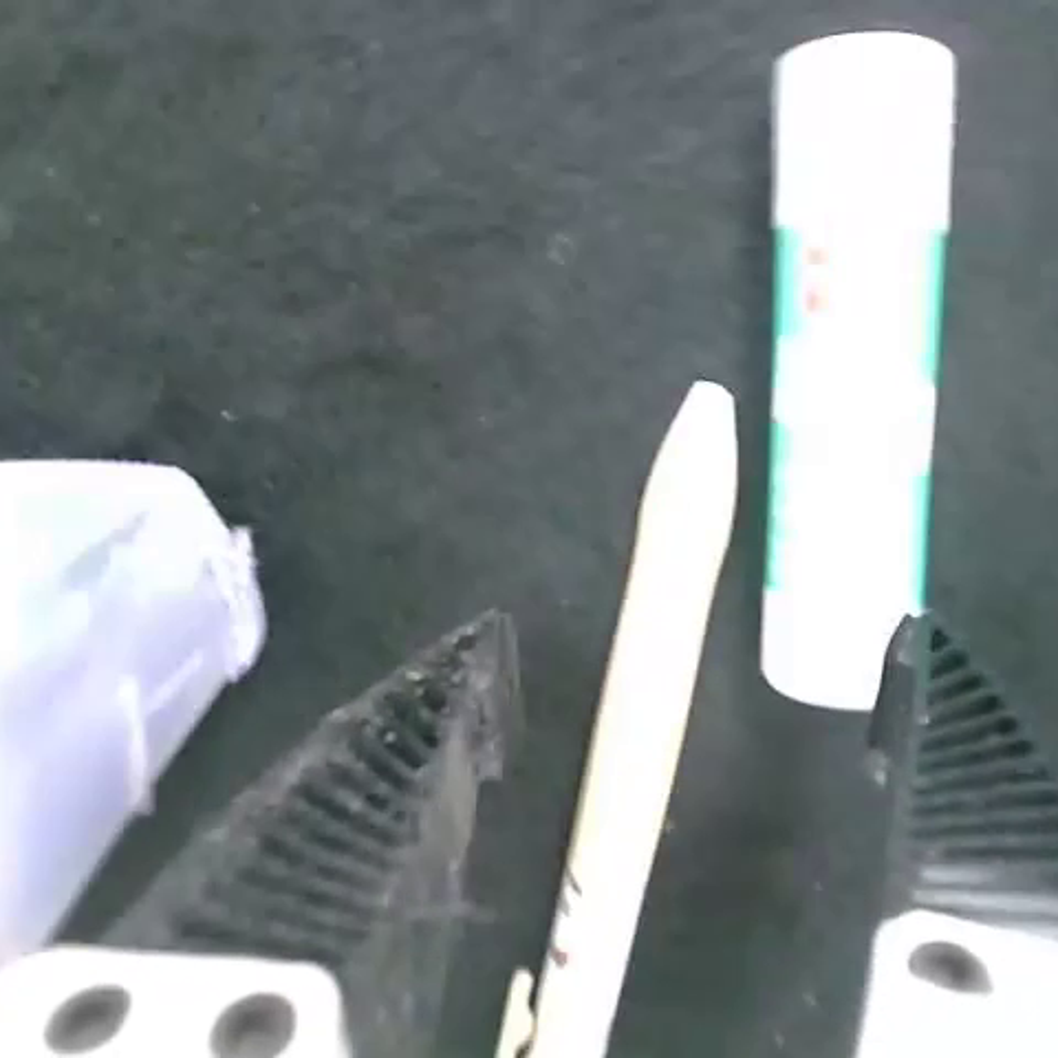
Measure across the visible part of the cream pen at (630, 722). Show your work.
Real size ≈ 1.4 cm
Opposite edges: (595, 713), (685, 736)
Size in pixels = √((685 − 595)² + (736 − 713)²) = 93 px
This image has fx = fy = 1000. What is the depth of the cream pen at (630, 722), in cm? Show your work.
Distance from the camera = focal length × real size ÷ size in pixels = 1000 × 1.4 ÷ 93 = 15.1 cm
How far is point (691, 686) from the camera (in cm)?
15.5
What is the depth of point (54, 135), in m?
0.145
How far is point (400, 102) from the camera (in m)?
0.151
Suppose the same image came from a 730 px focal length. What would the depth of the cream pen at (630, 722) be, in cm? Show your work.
Distance from the camera = focal length × real size ÷ size in pixels = 730 × 1.4 ÷ 93 = 11.0 cm
